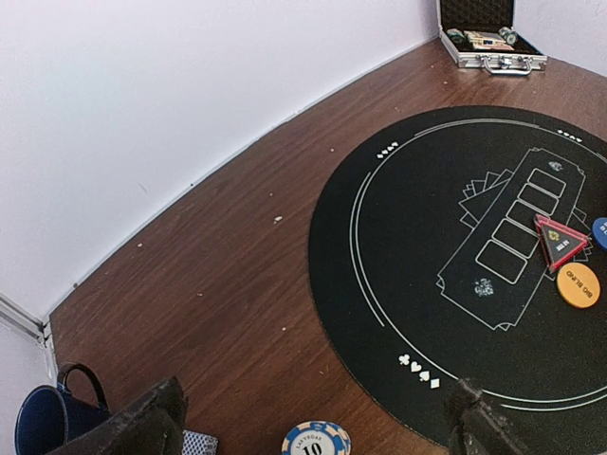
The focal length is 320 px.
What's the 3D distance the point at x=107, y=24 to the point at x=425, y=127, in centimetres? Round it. 46 centimetres
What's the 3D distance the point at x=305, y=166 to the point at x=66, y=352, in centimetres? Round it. 42 centimetres
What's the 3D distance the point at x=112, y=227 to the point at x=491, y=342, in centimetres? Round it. 51 centimetres
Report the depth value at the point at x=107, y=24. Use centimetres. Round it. 29 centimetres
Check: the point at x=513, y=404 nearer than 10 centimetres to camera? no
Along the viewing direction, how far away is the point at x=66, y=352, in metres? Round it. 0.32 metres
